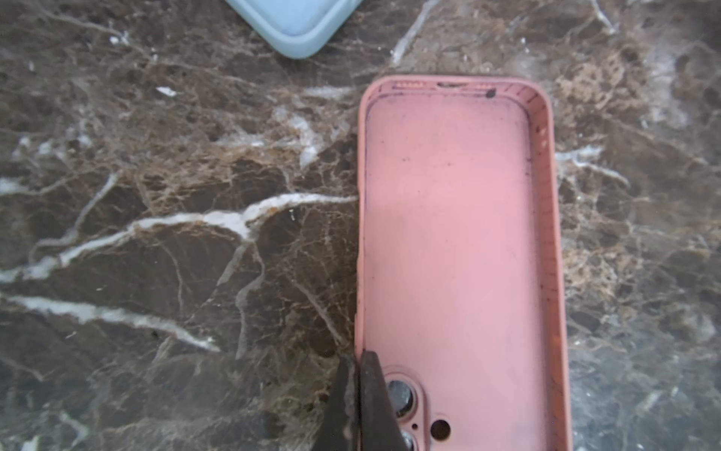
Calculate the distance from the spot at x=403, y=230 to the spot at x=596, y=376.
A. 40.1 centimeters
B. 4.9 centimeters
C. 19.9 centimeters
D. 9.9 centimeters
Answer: D
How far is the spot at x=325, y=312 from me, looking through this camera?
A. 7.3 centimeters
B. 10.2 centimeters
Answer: B
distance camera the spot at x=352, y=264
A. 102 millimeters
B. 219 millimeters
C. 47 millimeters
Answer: A
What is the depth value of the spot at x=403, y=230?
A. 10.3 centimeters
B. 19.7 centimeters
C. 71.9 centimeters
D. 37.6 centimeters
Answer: A
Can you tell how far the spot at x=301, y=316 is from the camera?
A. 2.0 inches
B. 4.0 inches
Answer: B
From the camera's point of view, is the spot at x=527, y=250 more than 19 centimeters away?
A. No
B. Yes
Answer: A
